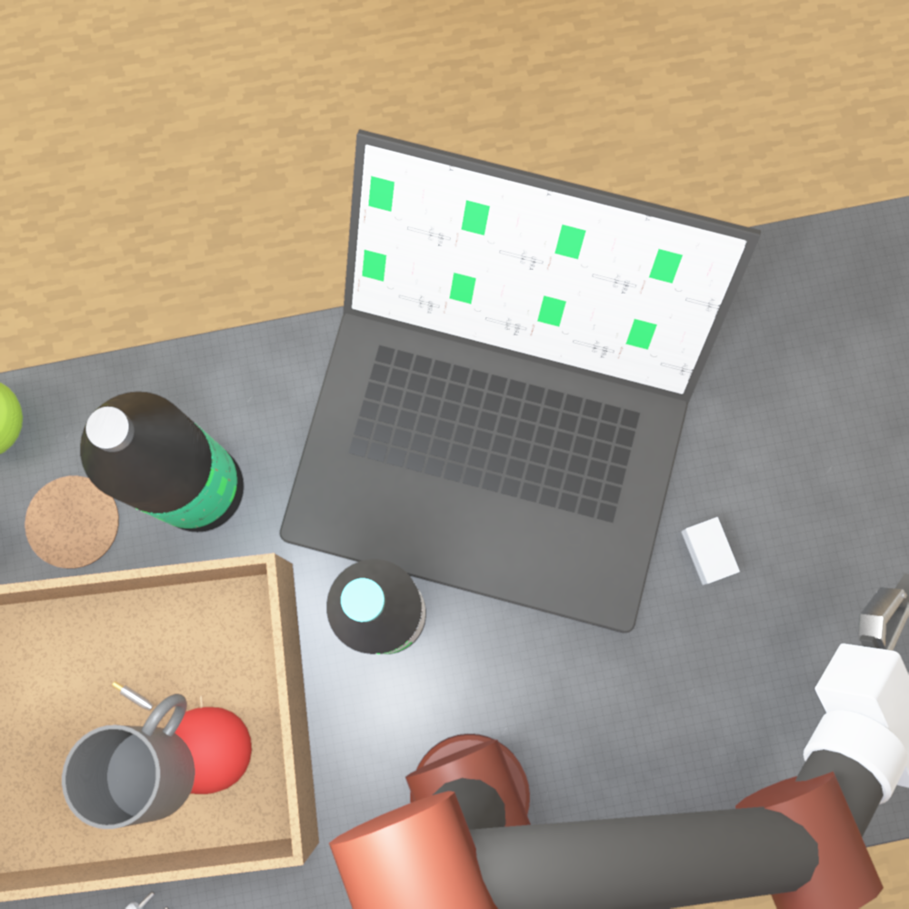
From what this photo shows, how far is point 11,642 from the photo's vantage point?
1.141 meters

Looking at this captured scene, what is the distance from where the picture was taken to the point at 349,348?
46.40 inches

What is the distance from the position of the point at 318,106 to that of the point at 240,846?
1493mm

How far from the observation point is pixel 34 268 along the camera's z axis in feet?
7.070

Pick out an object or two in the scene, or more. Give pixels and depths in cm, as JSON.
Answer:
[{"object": "mug", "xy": [127, 771], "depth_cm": 104.1}, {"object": "coaster", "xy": [71, 523], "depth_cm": 115.9}]

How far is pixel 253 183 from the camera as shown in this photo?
218.1cm

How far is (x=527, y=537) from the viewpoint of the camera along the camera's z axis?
114.8 cm

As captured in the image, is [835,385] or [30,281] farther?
[30,281]

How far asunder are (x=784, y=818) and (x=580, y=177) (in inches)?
58.95

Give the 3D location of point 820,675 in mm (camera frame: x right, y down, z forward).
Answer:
(346, 210, 1138)

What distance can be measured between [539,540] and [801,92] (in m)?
1.412

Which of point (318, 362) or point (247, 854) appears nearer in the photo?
point (247, 854)

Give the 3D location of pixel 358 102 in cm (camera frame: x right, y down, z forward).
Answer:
(-17.6, -64.7, 220.6)

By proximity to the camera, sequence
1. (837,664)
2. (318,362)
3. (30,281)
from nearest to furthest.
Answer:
(837,664) < (318,362) < (30,281)

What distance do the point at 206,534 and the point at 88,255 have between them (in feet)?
3.824

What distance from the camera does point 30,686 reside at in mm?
1134

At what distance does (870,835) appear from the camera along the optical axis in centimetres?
111.3

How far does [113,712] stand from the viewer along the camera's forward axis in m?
1.130
